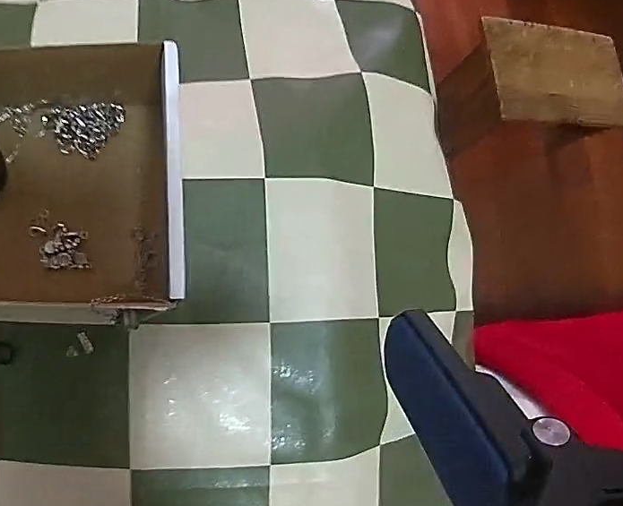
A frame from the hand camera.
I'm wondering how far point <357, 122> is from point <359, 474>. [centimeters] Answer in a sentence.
Between point <359, 474> and point <357, 122>, the distance is 21.5 centimeters.
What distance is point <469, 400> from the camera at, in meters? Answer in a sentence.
Point <469, 400> is at a depth of 0.090 meters.
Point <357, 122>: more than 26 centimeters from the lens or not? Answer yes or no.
yes
